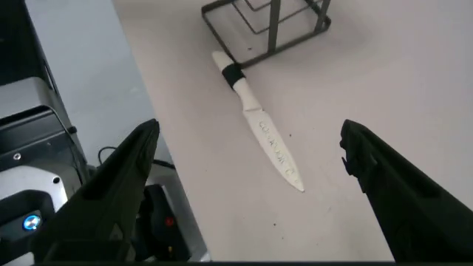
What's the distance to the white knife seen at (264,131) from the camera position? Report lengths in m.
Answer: 0.275 m.
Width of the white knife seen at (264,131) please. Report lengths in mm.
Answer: 25 mm.
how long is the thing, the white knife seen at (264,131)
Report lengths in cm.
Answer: 19.0 cm.
